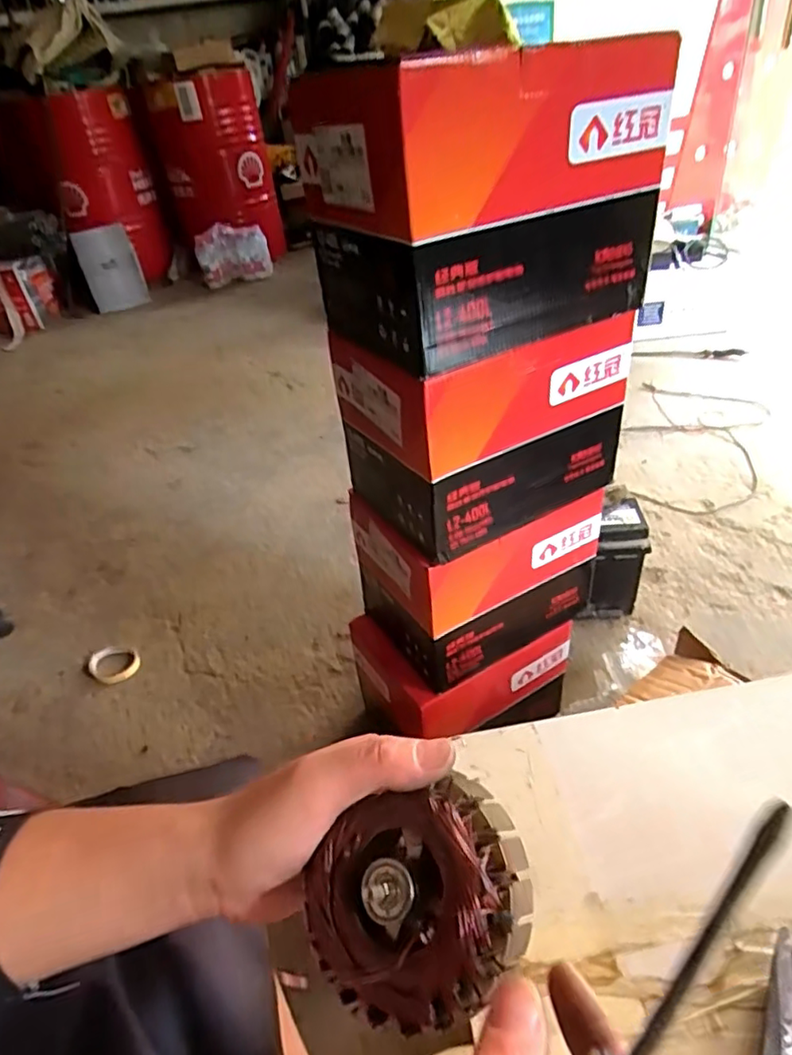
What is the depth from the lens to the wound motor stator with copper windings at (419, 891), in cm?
23.2
